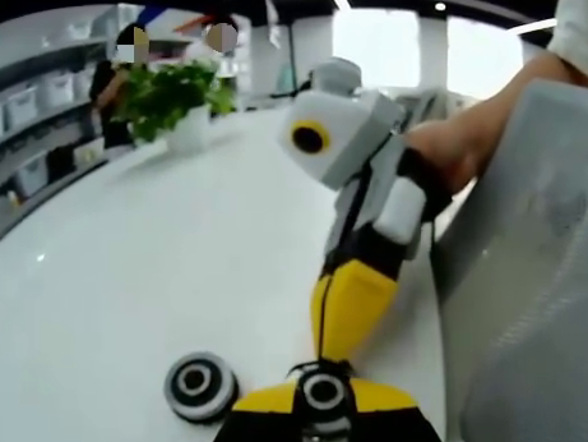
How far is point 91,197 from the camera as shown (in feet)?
1.88

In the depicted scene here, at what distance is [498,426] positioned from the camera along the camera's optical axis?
0.08 m

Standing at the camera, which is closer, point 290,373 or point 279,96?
point 290,373

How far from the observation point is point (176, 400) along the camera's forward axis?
0.359 feet

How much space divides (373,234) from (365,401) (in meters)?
0.08

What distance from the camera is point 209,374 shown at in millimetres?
122

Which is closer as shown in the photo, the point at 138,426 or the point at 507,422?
the point at 507,422

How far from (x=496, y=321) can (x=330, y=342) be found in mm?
109

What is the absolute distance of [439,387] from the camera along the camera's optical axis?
0.381ft

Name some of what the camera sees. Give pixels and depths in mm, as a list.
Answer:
- plant (170, 90): 616 mm
- wheel (322, 391): 111 mm

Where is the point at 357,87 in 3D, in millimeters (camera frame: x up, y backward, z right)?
(93, -168, 41)

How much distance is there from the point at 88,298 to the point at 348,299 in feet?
0.88

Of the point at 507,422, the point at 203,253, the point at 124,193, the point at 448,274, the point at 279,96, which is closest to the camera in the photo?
the point at 507,422

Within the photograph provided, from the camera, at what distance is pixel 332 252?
0.556 feet

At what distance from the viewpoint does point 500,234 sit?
6.08 inches

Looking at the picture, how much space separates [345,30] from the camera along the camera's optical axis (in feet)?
13.52

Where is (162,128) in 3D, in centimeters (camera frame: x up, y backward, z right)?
(27.3, -68.3, -37.6)

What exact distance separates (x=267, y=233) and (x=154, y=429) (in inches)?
8.46
